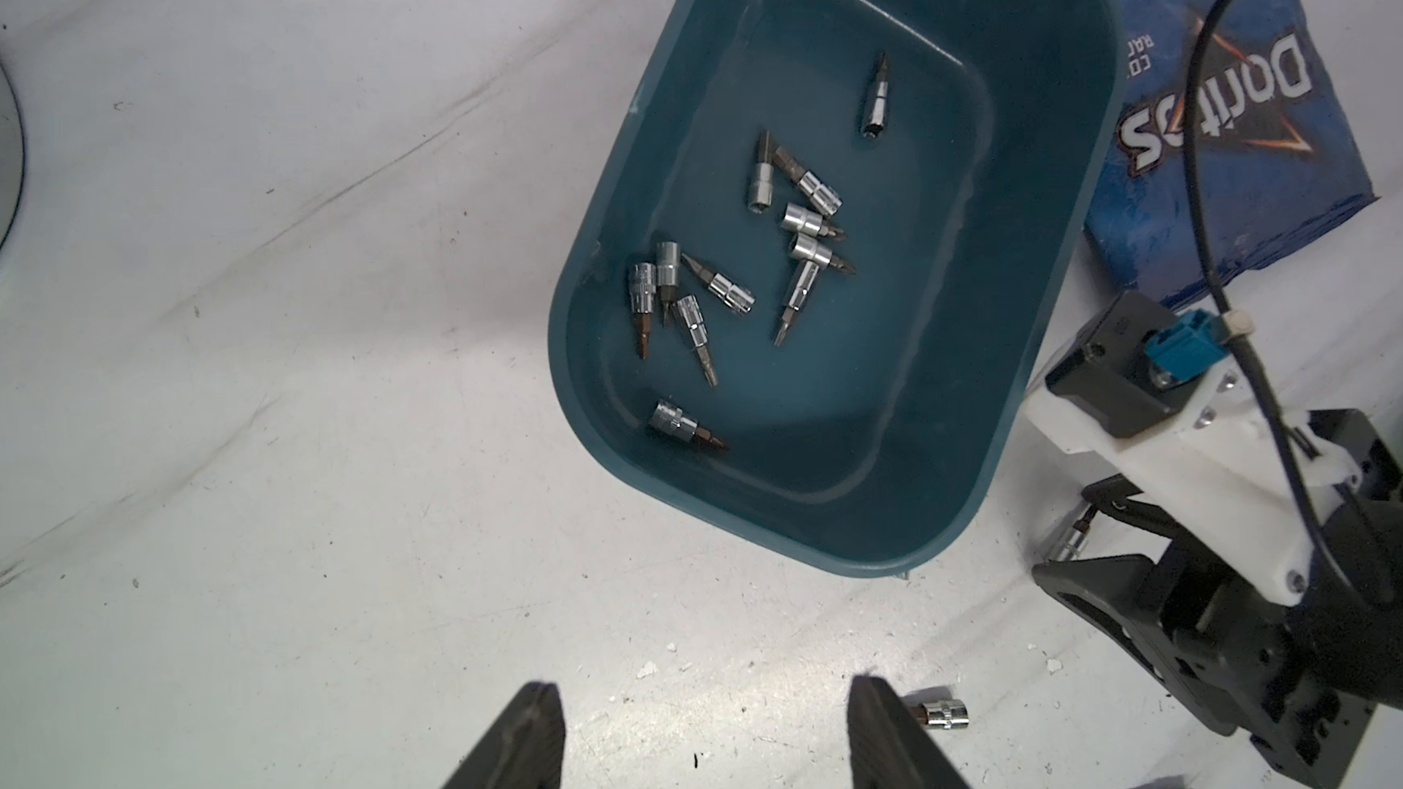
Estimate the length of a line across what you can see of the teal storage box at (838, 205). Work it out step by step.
Actual size: about 16.6 cm
Edges: (623, 123), (1057, 288)
Apparent size = sqrt((1057 - 623)^2 + (288 - 123)^2) = 464 px
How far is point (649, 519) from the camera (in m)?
0.238
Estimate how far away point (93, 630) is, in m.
0.202
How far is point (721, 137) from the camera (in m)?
0.243
